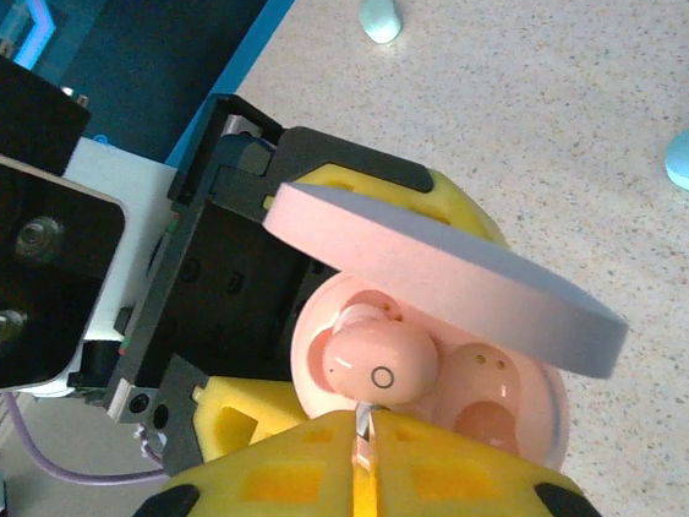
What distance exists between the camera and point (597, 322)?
7.1 cm

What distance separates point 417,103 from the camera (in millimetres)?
485

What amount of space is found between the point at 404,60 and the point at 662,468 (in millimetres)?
430

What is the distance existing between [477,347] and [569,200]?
0.325 metres

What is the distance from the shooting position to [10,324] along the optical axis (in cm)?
12.2

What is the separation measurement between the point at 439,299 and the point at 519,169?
1.206 feet

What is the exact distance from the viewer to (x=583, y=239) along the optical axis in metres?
0.358

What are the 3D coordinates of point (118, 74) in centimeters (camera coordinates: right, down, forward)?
(-30.5, -24.8, 64.6)

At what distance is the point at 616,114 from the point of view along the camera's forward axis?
1.212 ft

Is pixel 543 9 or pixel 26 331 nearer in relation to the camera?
pixel 26 331

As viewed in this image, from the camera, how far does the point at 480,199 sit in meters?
0.416

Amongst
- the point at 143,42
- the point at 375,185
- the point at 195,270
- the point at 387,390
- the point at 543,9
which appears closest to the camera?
the point at 387,390

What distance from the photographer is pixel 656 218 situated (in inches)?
13.13

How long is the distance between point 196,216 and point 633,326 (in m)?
0.309

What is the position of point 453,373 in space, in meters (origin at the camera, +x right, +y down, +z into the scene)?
(0.021, 0.022, 0.092)

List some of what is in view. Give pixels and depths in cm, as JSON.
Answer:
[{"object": "charging case", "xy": [508, 380], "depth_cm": 9.0}, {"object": "half-seated earbud", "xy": [379, 368], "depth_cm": 9.0}]

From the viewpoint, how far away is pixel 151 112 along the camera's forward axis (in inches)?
27.48

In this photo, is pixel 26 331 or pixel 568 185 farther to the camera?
pixel 568 185
